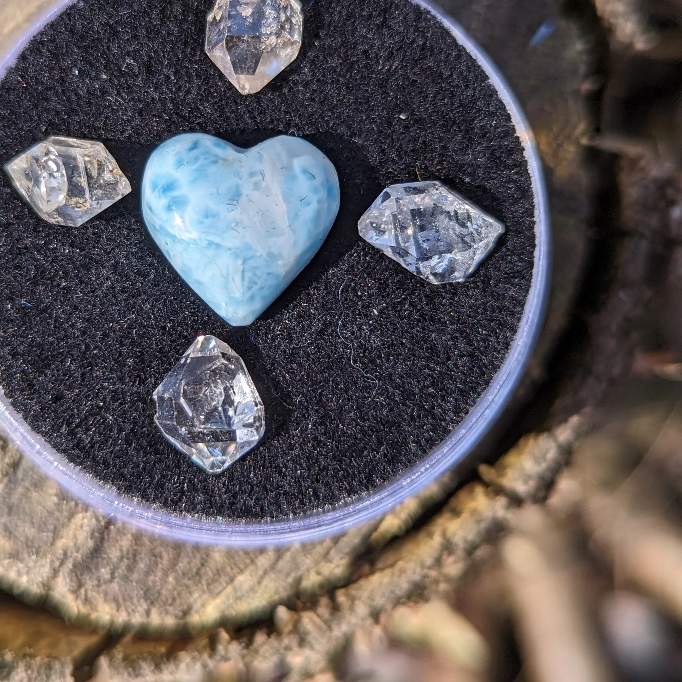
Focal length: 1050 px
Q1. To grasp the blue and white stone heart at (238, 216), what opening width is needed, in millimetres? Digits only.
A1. 14

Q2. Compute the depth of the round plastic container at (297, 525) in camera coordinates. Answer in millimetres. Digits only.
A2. 78

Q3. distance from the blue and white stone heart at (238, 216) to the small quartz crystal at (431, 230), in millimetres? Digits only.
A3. 14

